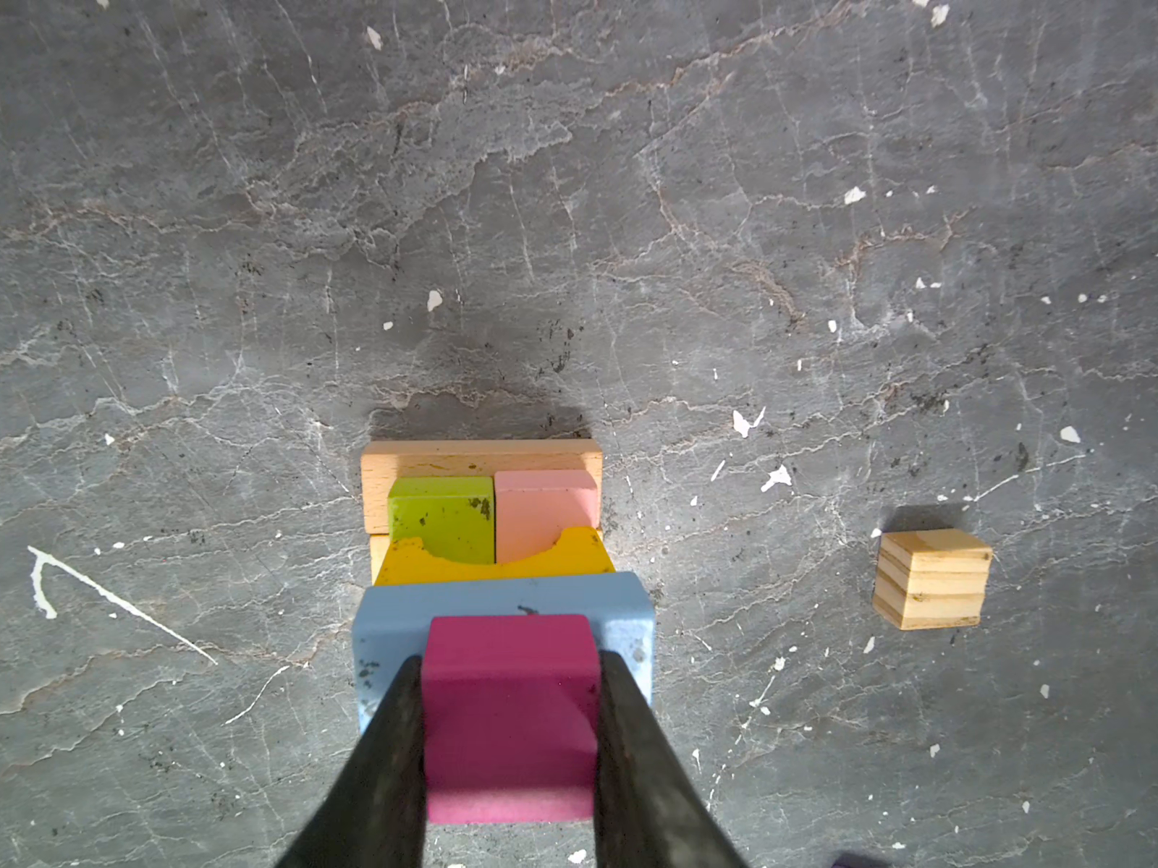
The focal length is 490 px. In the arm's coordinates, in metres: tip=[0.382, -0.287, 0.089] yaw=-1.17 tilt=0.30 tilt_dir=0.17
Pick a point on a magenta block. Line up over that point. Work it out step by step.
Magenta block: pixel (508, 725)
Where the gripper would land: (509, 692)
Offset right in the image ≈ -0.002 m
Offset up in the image ≈ 0.004 m
Image right, in the arm's axes = (cos(yaw), sin(yaw)) = (cos(-1.17), sin(-1.17)) = (0.390, -0.921)
Image up, in the arm's axes = (-sin(yaw), cos(yaw)) = (0.921, 0.390)
Move = offset right * image right + offset up * image up = -0.002 * (0.390, -0.921) + 0.004 * (0.921, 0.390) = (0.003, 0.003) m
Target = tip + move = (0.382, -0.287) + (0.003, 0.003) = (0.385, -0.284) m
Distance to move = sqrt(0.003^2 + 0.003^2) = 0.004 m
Lined up before moving (within 0.02 m)? 0.004 < 0.02, so yes
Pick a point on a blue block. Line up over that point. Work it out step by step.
Blue block: pixel (497, 597)
Where the gripper would land: (509, 692)
Offset right in the image ≈ -0.002 m
Offset up in the image ≈ 0.013 m
Image right, in the arm's axes = (cos(yaw), sin(yaw)) = (cos(-1.17), sin(-1.17)) = (0.390, -0.921)
Image up, in the arm's axes = (-sin(yaw), cos(yaw)) = (0.921, 0.390)
Move = offset right * image right + offset up * image up = -0.002 * (0.390, -0.921) + 0.013 * (0.921, 0.390) = (0.011, 0.007) m
Target = tip + move = (0.382, -0.287) + (0.011, 0.007) = (0.393, -0.280) m
Distance to move = sqrt(0.011^2 + 0.007^2) = 0.013 m
Lined up before moving (within 0.02 m)? 0.013 < 0.02, so yes
